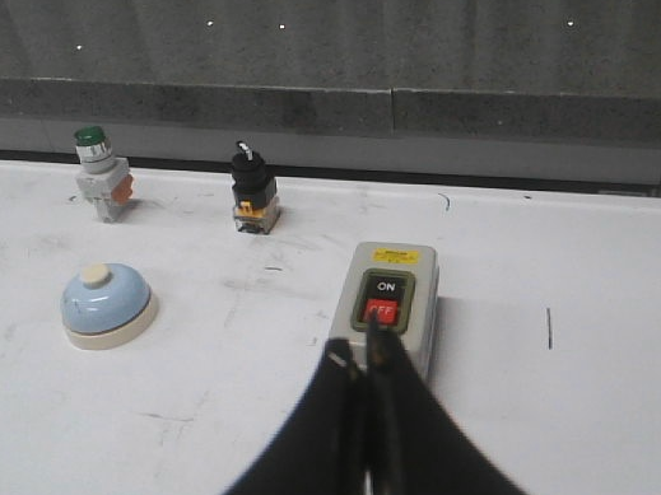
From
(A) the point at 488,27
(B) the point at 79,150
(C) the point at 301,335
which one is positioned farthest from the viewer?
(A) the point at 488,27

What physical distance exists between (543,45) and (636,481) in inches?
14.70

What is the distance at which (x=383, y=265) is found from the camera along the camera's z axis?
404mm

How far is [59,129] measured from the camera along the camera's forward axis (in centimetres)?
63.8

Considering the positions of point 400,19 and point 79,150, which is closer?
point 79,150

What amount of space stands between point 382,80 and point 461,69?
68 millimetres

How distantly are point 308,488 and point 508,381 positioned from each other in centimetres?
34.1

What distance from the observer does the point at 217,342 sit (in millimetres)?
434

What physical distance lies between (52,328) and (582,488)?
358mm

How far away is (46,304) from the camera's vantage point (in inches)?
18.92

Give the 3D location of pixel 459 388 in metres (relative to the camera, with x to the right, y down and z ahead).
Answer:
(0.079, 0.086, 0.386)

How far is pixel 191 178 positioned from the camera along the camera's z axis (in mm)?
601

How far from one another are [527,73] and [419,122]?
0.318 ft

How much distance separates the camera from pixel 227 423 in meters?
0.383

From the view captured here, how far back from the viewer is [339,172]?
0.585m

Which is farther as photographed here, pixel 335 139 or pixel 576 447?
pixel 335 139

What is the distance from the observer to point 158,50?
61.6 cm

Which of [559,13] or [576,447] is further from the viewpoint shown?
[559,13]

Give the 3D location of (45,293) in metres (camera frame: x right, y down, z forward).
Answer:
(-0.217, 0.034, 0.491)

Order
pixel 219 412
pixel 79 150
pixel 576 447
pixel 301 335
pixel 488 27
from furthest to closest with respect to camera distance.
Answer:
1. pixel 488 27
2. pixel 79 150
3. pixel 301 335
4. pixel 219 412
5. pixel 576 447

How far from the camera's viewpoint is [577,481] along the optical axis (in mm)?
333

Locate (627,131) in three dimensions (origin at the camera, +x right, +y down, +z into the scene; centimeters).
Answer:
(22.9, -8.9, 47.5)
